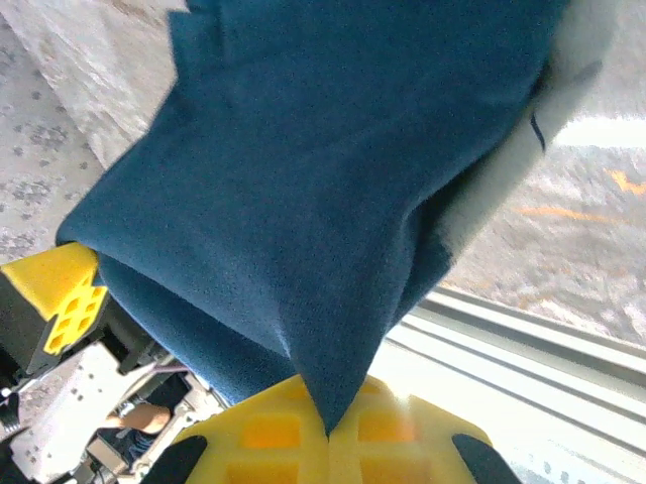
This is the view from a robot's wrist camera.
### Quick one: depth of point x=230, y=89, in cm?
approximately 19.7 cm

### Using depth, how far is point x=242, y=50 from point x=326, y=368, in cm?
approximately 17.3 cm

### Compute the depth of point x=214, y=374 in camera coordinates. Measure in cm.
approximately 14.2 cm

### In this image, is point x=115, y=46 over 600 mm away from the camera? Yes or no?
no

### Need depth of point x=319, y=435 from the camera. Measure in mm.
approximately 64 mm

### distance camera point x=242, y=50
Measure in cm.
approximately 19.9 cm

